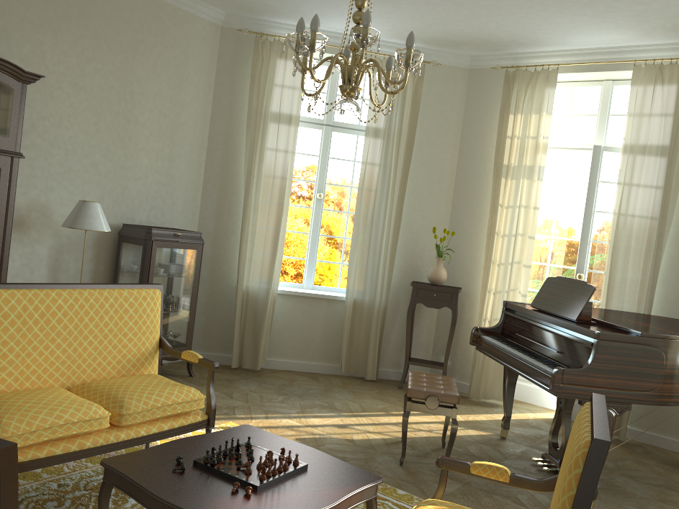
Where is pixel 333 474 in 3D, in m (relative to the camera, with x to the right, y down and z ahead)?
(-0.03, 0.99, 2.86)

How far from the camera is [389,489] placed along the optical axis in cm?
398

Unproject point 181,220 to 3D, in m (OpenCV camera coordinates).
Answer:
(-1.60, -0.34, 6.49)

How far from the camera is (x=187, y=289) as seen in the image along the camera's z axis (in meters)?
5.96

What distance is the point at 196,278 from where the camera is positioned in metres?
6.03

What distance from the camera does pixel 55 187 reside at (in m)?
5.40

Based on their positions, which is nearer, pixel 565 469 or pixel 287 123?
pixel 565 469

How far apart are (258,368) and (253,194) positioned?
1.80 meters

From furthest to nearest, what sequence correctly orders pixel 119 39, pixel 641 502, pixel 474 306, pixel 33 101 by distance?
pixel 474 306 > pixel 119 39 > pixel 33 101 > pixel 641 502

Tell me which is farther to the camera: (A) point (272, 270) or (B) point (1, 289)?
(A) point (272, 270)

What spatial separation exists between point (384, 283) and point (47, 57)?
3753 millimetres

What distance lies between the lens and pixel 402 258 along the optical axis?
699 cm

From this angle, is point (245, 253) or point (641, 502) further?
point (245, 253)

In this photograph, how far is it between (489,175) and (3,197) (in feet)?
15.0

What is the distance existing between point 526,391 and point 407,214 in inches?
89.3

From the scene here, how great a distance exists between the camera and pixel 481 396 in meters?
6.54

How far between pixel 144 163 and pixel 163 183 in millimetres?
281

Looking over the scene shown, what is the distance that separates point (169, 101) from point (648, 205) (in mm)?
4564

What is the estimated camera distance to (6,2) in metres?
4.91

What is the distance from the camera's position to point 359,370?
687 centimetres

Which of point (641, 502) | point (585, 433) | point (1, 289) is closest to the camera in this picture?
point (585, 433)

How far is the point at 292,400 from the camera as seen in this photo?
5735mm

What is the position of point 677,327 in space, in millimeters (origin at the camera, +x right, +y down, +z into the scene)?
(2431, 528, 4556)
